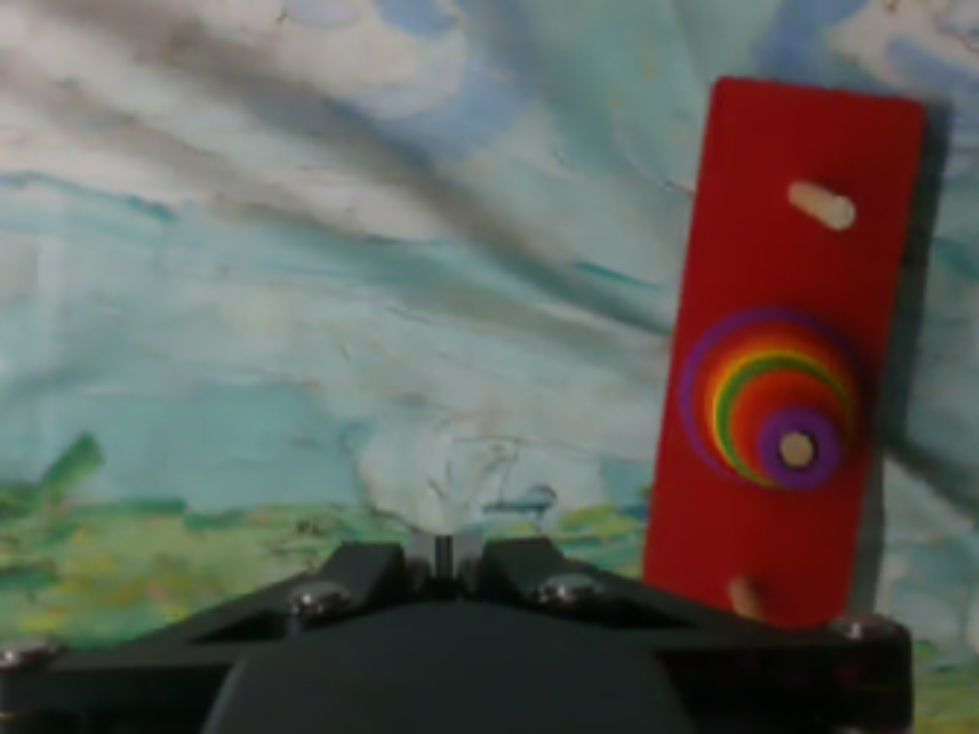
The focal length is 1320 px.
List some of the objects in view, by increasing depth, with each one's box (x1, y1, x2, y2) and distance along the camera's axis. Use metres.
- rainbow stacking ring: [678, 310, 856, 491]; 0.332 m
- red wooden peg board: [643, 79, 926, 626]; 0.382 m

